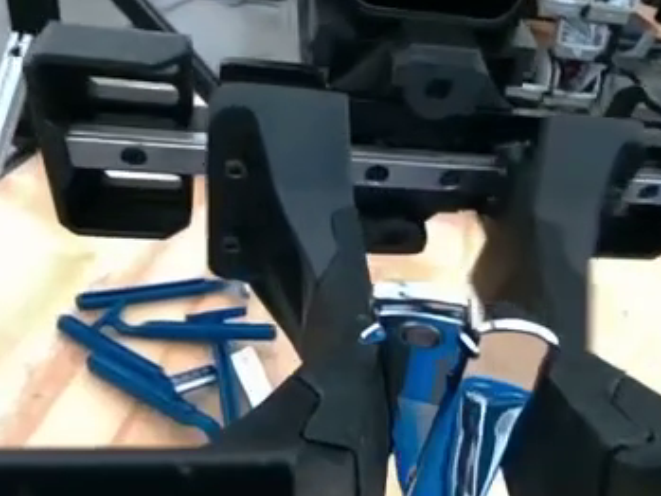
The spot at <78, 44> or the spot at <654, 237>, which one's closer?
The spot at <78, 44>.
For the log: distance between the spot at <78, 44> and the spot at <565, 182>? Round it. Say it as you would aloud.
Twelve centimetres.
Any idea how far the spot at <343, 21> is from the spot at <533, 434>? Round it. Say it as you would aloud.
Thirteen centimetres.
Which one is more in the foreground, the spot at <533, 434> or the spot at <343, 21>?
The spot at <533, 434>.
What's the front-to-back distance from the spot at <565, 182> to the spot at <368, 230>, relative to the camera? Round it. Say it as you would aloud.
Four centimetres.
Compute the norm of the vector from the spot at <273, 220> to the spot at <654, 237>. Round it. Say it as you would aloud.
Twelve centimetres.
